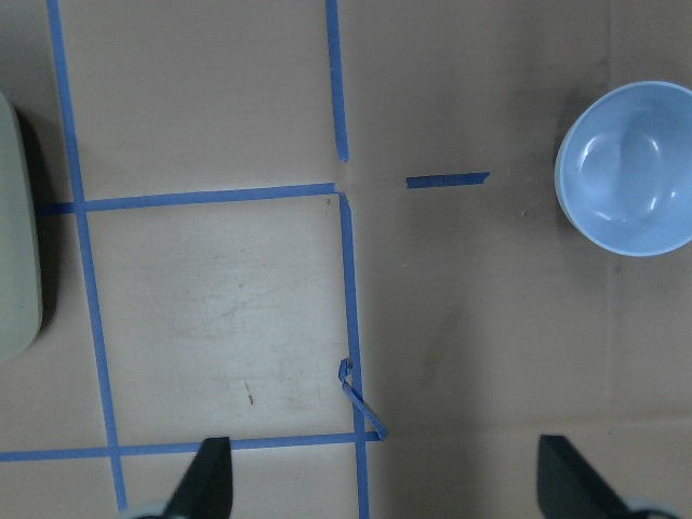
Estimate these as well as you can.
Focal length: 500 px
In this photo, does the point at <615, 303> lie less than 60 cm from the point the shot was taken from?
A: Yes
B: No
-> A
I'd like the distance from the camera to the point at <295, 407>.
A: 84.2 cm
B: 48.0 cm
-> B
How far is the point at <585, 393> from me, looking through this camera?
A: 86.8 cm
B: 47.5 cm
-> B
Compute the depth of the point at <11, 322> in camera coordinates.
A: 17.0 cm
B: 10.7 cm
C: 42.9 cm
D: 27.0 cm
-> C
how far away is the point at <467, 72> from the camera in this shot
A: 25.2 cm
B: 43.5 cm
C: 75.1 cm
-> B
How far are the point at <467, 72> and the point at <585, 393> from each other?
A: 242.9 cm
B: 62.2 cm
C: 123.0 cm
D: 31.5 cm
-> D
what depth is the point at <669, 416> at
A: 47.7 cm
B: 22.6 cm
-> A
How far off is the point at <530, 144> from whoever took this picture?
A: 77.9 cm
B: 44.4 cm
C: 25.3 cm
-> B
